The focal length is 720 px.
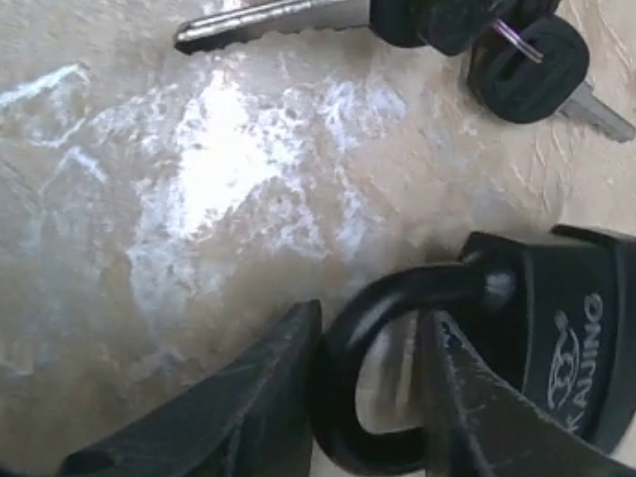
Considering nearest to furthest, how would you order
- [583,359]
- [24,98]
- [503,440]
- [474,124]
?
[503,440] → [24,98] → [583,359] → [474,124]

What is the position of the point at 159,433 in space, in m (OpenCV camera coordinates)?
(-0.018, 0.022, 0.086)

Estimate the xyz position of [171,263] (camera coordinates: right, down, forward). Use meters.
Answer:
(-0.027, 0.005, 0.141)

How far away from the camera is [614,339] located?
154mm

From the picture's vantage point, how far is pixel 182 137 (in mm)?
139

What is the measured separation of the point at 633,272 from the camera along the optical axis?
0.517 ft

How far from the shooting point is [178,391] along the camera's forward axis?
144 millimetres

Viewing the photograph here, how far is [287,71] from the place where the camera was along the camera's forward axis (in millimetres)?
147

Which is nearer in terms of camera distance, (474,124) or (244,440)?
(244,440)

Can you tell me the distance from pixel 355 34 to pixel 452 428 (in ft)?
0.311

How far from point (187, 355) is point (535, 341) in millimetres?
69

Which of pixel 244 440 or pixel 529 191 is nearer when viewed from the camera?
pixel 244 440

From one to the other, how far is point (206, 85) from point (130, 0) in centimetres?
2.0

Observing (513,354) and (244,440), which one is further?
(513,354)

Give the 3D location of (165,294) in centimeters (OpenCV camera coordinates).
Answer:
(-2.8, 1.0, 14.1)

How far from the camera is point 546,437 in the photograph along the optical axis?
3.18 inches

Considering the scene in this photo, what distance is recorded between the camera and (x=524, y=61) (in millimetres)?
158

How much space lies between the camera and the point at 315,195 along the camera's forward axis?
0.153 metres

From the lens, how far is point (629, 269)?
0.514ft

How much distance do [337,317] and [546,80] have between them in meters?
0.073

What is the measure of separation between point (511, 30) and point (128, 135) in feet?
0.270

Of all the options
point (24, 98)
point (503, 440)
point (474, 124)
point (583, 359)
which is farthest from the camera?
point (474, 124)

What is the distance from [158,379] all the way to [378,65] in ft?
0.259
